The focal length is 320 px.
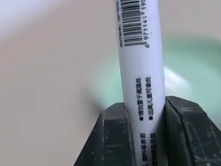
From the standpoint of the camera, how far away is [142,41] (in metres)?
0.092

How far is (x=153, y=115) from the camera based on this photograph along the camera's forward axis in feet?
0.305

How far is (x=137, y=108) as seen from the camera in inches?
3.66

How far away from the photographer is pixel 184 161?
2.72 inches

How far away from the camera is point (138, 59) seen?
0.092 m

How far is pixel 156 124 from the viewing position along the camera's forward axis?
0.306 ft

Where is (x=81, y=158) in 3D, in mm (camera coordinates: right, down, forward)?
(-6, 17, 71)

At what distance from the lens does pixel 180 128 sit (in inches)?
3.05

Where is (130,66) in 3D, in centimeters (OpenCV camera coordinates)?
(0.6, -0.5, 9.3)

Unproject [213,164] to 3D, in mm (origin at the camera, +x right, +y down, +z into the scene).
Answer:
(21, 17, 65)

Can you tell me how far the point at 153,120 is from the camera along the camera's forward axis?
0.093 metres

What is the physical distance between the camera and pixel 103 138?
73mm
